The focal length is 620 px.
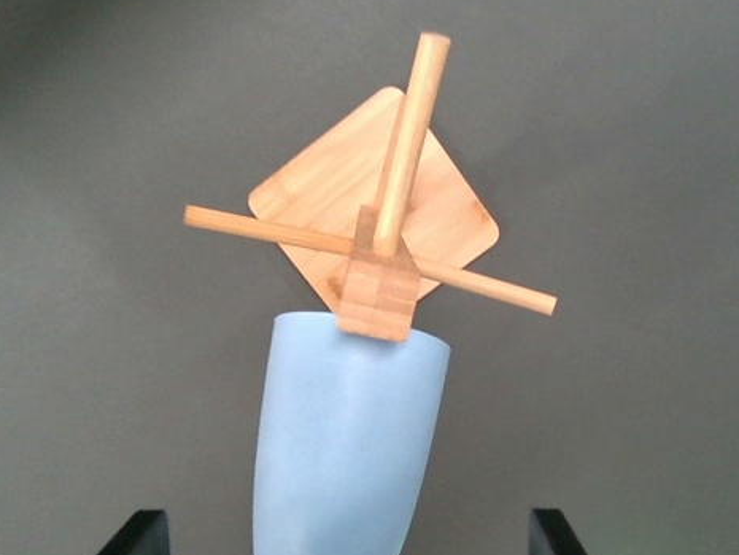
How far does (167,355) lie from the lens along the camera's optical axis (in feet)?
1.842

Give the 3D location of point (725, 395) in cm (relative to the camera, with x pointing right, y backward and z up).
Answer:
(33.7, -56.8, -11.1)

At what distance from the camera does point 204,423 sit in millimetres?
572

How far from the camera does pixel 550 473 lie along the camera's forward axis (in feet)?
1.901

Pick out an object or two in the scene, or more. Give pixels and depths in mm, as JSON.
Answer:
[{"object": "cup", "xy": [344, 473], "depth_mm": 224}]

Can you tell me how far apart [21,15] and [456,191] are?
38.6 centimetres

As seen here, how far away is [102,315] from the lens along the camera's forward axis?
1.822ft

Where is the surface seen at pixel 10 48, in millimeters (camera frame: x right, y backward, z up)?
(-297, -520, 189)

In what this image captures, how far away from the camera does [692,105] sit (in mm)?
527

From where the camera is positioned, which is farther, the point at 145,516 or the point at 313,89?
the point at 313,89

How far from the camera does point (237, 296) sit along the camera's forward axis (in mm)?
553

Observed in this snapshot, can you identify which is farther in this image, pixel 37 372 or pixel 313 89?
pixel 37 372

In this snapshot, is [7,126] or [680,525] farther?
[680,525]

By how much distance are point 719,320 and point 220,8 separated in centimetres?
51.5

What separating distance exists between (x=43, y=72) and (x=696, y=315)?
0.608 meters

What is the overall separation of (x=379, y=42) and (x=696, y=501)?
1.720 feet

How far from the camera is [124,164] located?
53.5 cm

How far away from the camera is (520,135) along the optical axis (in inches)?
20.92
